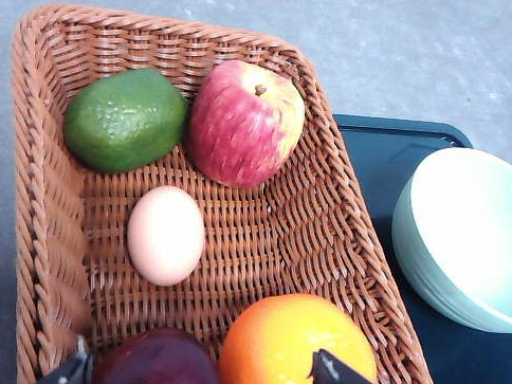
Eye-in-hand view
> I'm about to grab the red-streaked apple at (248, 115). How wide is it?
Options: 0.7 centimeters | 1.5 centimeters | 6.7 centimeters | 3.2 centimeters
6.7 centimeters
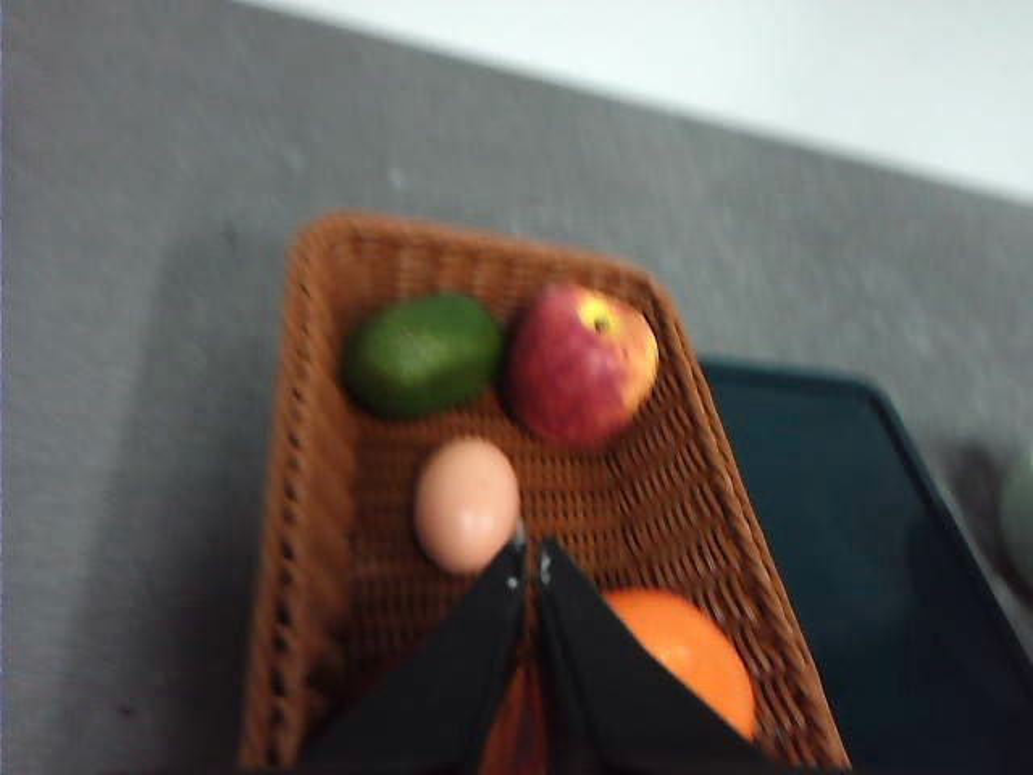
> I'm about to grab the avocado. How wide is it?
Options: 5.0 centimeters | 1.5 centimeters | 0.8 centimeters | 2.7 centimeters
5.0 centimeters
